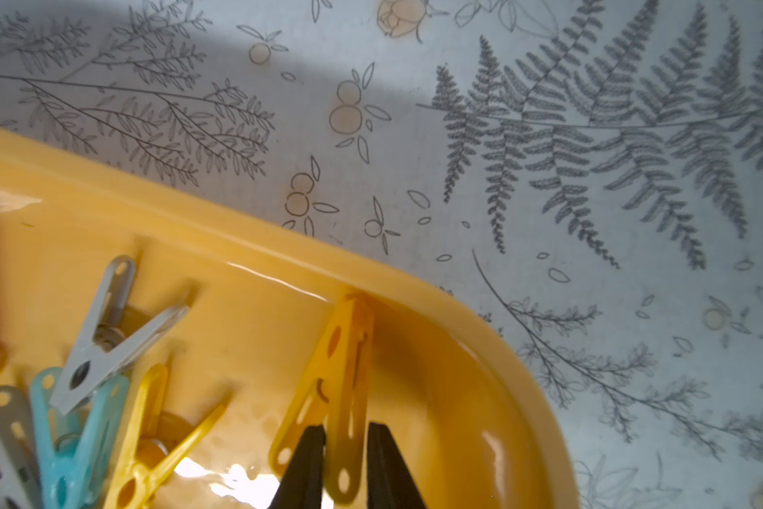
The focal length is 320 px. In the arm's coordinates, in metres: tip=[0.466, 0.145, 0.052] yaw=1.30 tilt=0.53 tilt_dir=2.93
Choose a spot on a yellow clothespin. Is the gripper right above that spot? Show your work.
Yellow clothespin: at (331, 393)
Spot straight below the gripper: (346, 443)
Offset right in the image ≈ -0.004 m
Offset up in the image ≈ 0.014 m
Image right, in the arm's axes = (cos(yaw), sin(yaw)) = (cos(1.30), sin(1.30)) = (0.267, 0.964)
Image up, in the arm's axes = (-sin(yaw), cos(yaw)) = (-0.964, 0.267)
Move = offset right · image right + offset up · image up = -0.004 · (0.267, 0.964) + 0.014 · (-0.964, 0.267) = (-0.015, 0.000) m
Goal = tip + move = (0.466, 0.145) + (-0.015, 0.000) = (0.451, 0.145) m
Distance to move = √((-0.015)² + 0.000²) = 0.015 m
Lined up (within 0.02 m)? 0.015 < 0.02, so yes
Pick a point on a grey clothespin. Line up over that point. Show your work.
Grey clothespin: at (101, 355)
Spot straight below the gripper: (346, 443)
Offset right in the image ≈ -0.090 m
Offset up in the image ≈ 0.019 m
Image right, in the arm's axes = (cos(yaw), sin(yaw)) = (cos(1.30), sin(1.30)) = (0.267, 0.964)
Image up, in the arm's axes = (-sin(yaw), cos(yaw)) = (-0.964, 0.267)
Move = offset right · image right + offset up · image up = -0.090 · (0.267, 0.964) + 0.019 · (-0.964, 0.267) = (-0.042, -0.082) m
Goal = tip + move = (0.466, 0.145) + (-0.042, -0.082) = (0.424, 0.063) m
Distance to move = √((-0.042)² + (-0.082)²) = 0.092 m
Already lined up (within 0.02 m)? 0.092 ≥ 0.02, so no
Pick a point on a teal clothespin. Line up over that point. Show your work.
Teal clothespin: at (75, 455)
Spot straight below the gripper: (346, 443)
Offset right in the image ≈ -0.101 m
Offset up in the image ≈ -0.015 m
Image right, in the arm's axes = (cos(yaw), sin(yaw)) = (cos(1.30), sin(1.30)) = (0.267, 0.964)
Image up, in the arm's axes = (-sin(yaw), cos(yaw)) = (-0.964, 0.267)
Move = offset right · image right + offset up · image up = -0.101 · (0.267, 0.964) + (-0.015) · (-0.964, 0.267) = (-0.013, -0.101) m
Goal = tip + move = (0.466, 0.145) + (-0.013, -0.101) = (0.453, 0.044) m
Distance to move = √((-0.013)² + (-0.101)²) = 0.102 m
Already lined up (within 0.02 m)? 0.102 ≥ 0.02, so no
